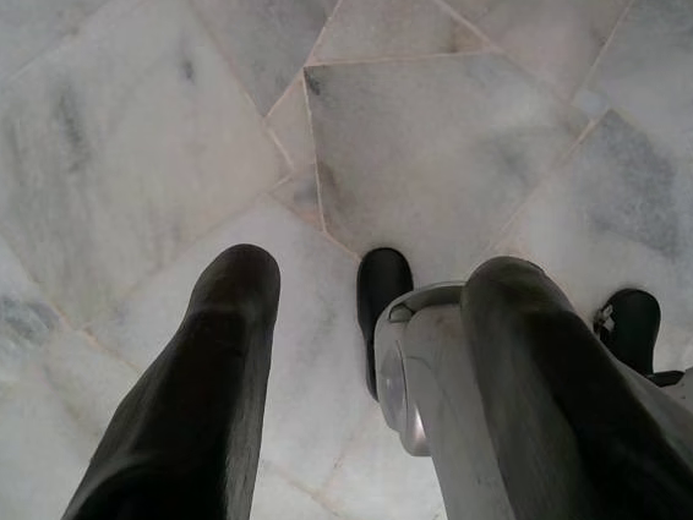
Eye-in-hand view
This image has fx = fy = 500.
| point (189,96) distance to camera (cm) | 62.8 |
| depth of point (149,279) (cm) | 64.1 |
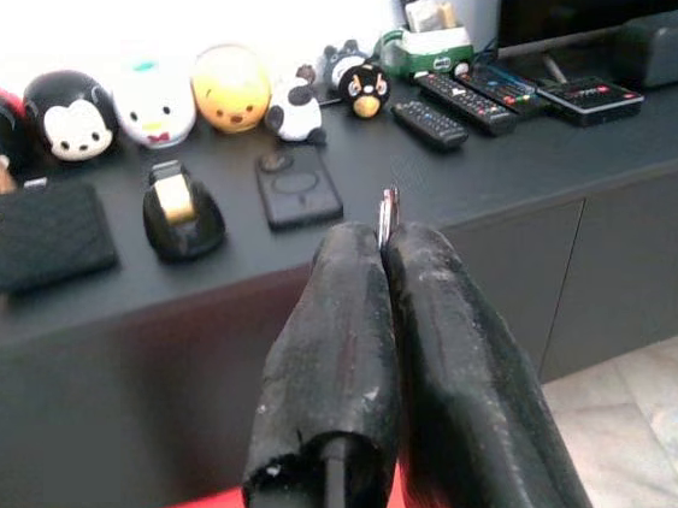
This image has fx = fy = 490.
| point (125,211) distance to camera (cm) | 52.6 |
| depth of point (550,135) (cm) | 57.5 |
